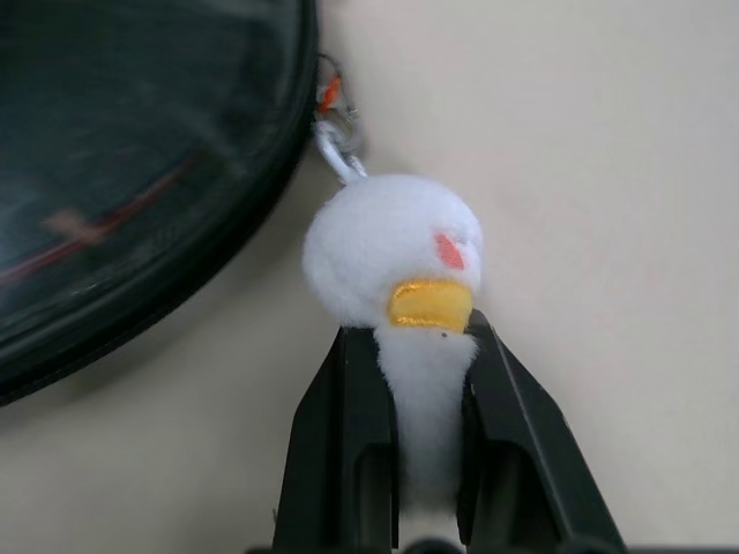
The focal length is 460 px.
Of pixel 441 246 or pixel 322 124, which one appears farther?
pixel 322 124

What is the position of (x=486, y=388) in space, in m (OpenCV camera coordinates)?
(0.017, 0.016, 0.064)

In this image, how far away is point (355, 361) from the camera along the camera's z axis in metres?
0.068

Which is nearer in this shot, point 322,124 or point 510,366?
point 510,366

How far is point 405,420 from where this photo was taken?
0.064 m

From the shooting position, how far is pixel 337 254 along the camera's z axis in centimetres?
8.1

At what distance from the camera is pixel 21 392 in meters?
0.080

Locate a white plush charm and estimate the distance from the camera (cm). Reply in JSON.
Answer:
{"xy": [393, 260], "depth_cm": 7.7}

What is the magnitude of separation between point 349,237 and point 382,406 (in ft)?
0.105

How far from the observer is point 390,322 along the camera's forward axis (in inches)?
2.91

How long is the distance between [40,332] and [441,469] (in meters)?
0.076

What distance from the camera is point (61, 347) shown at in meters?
0.086

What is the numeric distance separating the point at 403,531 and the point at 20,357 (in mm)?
72

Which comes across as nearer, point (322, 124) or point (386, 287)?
point (386, 287)

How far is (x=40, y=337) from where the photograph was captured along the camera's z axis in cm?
8.4

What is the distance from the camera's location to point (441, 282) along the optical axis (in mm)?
74

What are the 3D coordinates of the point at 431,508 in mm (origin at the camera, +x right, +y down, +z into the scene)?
(10, 34, 67)
